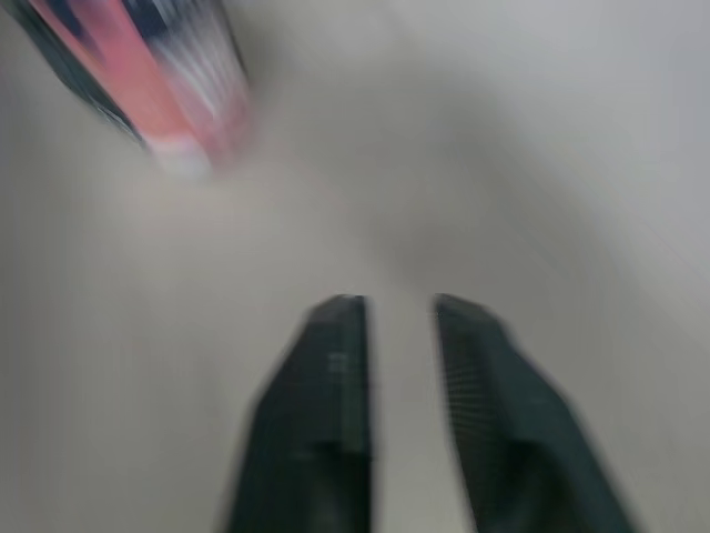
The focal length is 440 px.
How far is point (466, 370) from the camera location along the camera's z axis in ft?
0.244

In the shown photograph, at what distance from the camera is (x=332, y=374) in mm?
64

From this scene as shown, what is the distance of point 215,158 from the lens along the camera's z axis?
196 mm
